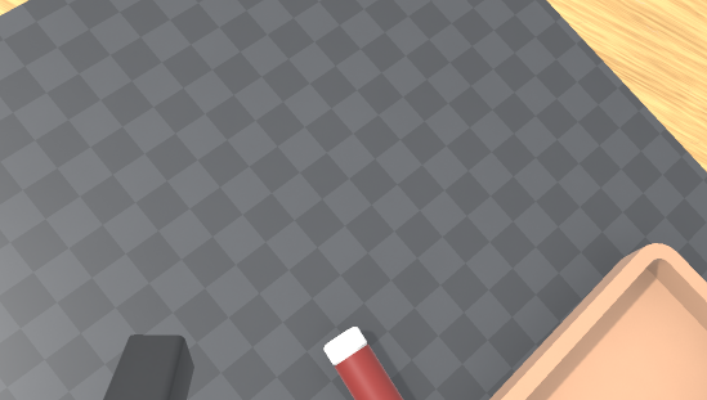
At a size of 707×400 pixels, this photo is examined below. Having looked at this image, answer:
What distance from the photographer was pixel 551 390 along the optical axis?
1.157 ft

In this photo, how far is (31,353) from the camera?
1.088ft

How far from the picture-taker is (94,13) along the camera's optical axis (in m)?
0.379

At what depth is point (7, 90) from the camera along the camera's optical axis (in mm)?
363

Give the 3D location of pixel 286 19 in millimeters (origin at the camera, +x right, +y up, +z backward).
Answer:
(-33, 89, -393)

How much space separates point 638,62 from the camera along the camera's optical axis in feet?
1.366

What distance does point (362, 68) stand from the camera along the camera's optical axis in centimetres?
39.1

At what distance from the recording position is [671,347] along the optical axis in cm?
36.6

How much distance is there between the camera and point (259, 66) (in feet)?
1.257

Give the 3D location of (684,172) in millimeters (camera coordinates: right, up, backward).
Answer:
(171, 14, -399)
